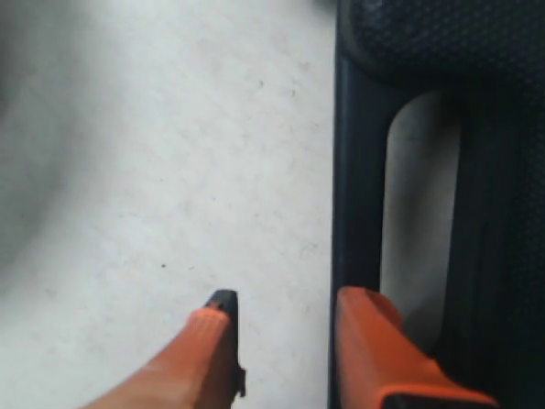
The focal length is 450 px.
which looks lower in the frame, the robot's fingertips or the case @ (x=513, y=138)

the robot's fingertips

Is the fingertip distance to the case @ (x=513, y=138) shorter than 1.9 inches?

no

